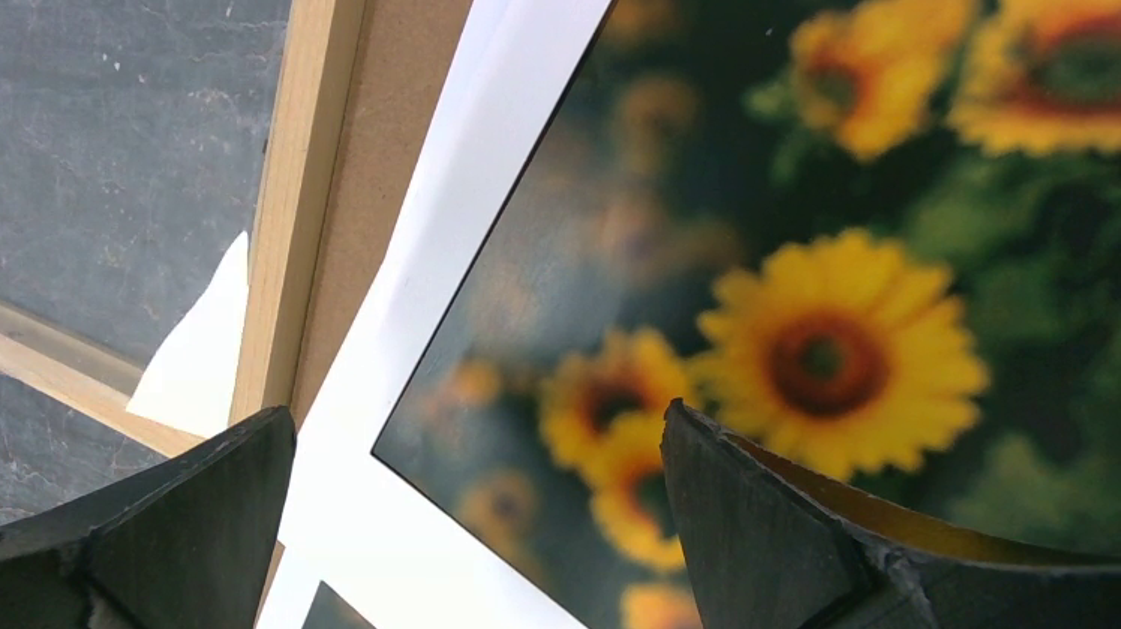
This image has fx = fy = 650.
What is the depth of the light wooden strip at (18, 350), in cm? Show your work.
Physical size ≈ 2.4 cm
Opposite edges: (7, 373), (35, 318)
Size in pixels = sqrt((35 - 7)^2 + (373 - 318)^2) = 62 px
Depth = focal length * physical size / size in pixels = 650 * 2.4 / 62 = 25.2 cm
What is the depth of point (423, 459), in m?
0.194
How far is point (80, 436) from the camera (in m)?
0.265
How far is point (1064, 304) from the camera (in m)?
0.129
